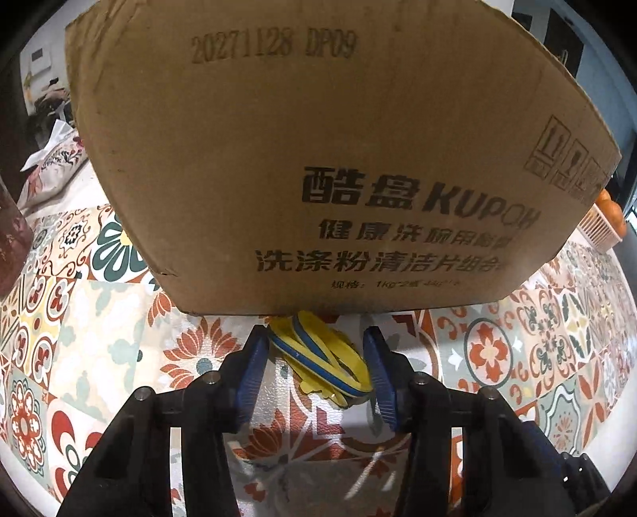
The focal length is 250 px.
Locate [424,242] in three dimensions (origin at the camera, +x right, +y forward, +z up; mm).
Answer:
(41, 85, 10)

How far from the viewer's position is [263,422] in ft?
0.340

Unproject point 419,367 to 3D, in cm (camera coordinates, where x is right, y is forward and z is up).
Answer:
(6.1, 12.7, -5.7)

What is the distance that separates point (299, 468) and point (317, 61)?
0.150 m

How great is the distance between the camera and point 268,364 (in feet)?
0.396

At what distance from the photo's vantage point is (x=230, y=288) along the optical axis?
0.103m

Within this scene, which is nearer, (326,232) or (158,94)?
(158,94)

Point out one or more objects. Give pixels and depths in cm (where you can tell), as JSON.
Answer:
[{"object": "box", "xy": [319, 159], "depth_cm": 5.6}, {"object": "table", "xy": [100, 318]}, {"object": "yellow-blue band", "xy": [319, 358]}]

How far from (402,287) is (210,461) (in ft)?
0.349

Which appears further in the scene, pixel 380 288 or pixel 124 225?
pixel 380 288

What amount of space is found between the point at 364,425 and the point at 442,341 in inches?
2.85

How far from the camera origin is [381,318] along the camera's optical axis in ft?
0.468

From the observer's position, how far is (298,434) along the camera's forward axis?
0.102 meters

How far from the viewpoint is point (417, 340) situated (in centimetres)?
13.6

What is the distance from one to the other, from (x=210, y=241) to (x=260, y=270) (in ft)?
0.077

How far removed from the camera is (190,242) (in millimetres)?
76

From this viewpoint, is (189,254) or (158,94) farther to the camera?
(189,254)

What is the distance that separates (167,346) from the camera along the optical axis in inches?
4.67
